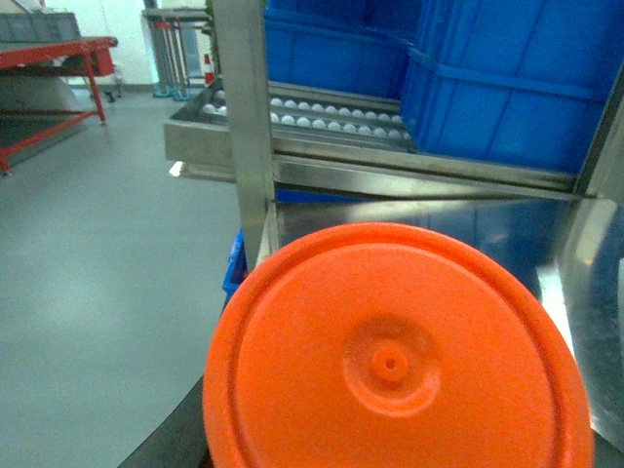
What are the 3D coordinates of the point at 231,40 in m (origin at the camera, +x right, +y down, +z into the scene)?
(-0.125, -0.291, 0.561)

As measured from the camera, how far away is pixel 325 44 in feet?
3.550

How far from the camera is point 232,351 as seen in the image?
70 millimetres

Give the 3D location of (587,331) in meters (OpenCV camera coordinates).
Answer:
(0.303, 0.100, 0.437)

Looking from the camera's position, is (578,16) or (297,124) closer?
(578,16)

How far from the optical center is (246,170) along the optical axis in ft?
2.211

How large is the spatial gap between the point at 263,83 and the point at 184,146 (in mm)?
202

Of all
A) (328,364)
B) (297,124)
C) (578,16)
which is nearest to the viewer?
(328,364)

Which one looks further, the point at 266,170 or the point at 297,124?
the point at 297,124

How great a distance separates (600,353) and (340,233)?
46.1 centimetres

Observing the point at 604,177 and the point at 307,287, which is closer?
the point at 307,287

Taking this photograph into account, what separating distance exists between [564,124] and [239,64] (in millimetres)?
601

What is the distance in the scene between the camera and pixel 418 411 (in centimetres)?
6.8

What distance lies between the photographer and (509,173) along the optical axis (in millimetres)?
740

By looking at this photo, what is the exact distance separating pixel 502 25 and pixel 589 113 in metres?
0.238

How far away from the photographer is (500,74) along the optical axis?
0.692m

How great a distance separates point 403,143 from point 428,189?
201mm

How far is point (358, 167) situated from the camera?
712 mm

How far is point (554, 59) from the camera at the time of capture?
0.675 metres

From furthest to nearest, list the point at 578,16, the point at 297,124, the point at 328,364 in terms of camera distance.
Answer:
the point at 297,124
the point at 578,16
the point at 328,364

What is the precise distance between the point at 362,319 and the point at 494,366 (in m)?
0.024

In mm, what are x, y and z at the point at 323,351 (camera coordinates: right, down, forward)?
(1, 20, 71)

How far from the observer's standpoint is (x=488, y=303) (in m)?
0.069
